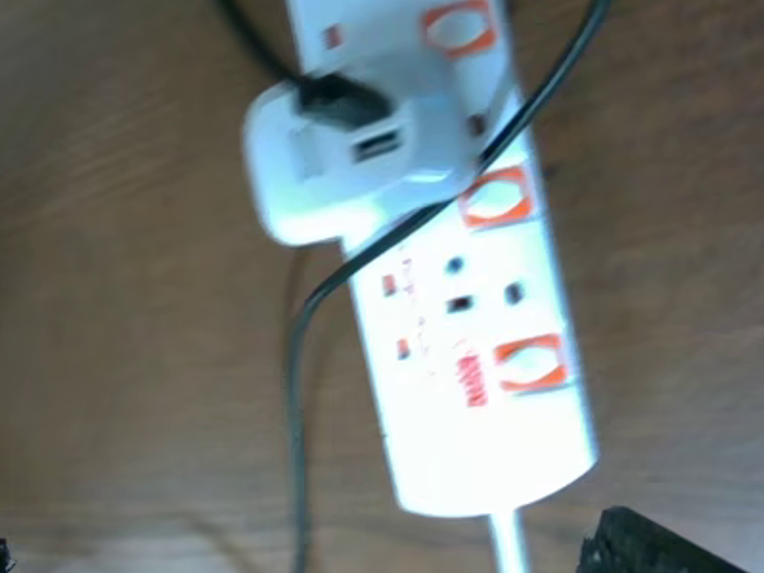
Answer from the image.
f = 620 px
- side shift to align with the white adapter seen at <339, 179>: Right: 1.1 centimetres
